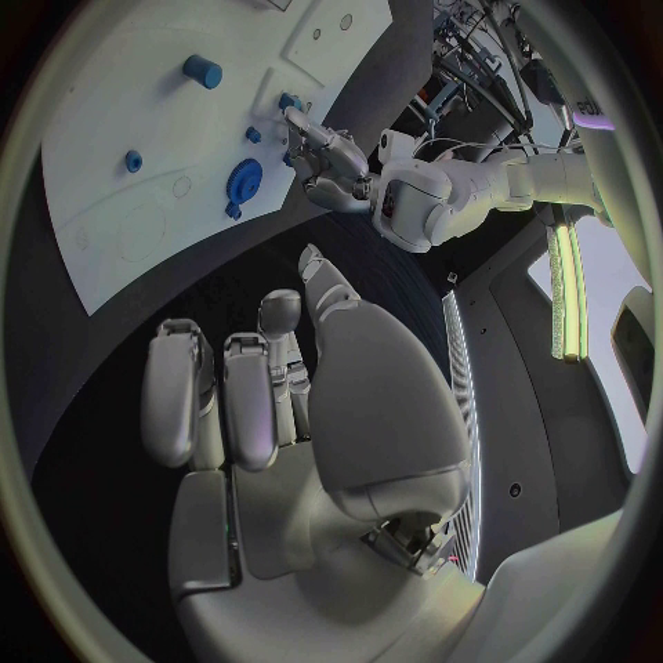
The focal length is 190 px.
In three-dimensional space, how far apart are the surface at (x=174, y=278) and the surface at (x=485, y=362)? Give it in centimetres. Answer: 220.8 cm
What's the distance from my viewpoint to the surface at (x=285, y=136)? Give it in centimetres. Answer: 22.2 cm
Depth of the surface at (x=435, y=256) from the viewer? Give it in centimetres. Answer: 240.5 cm
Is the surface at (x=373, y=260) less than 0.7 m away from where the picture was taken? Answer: Nope
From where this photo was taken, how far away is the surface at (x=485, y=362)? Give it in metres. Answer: 1.434 m
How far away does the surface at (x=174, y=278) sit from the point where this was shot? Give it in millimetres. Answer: 238 mm
